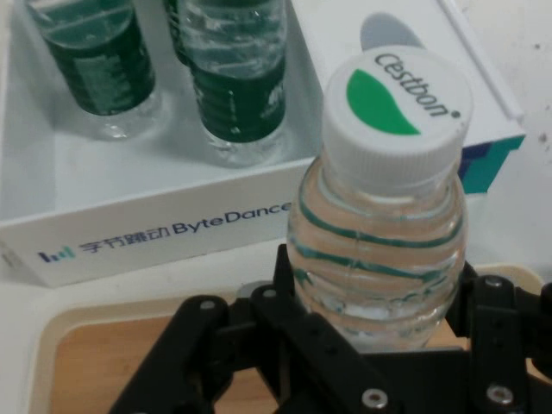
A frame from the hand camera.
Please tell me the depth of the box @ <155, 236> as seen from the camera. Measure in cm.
31.7 centimeters.
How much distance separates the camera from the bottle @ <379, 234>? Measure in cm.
13.9 centimeters.
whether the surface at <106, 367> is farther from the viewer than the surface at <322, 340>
Yes.
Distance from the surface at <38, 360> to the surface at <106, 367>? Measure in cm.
3.7 centimeters.
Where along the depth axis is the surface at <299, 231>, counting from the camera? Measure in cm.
15.6 centimeters.
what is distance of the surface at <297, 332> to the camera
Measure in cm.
11.8 centimeters.
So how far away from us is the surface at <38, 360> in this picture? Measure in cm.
29.7 centimeters.
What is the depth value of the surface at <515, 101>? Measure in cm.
31.9 centimeters.
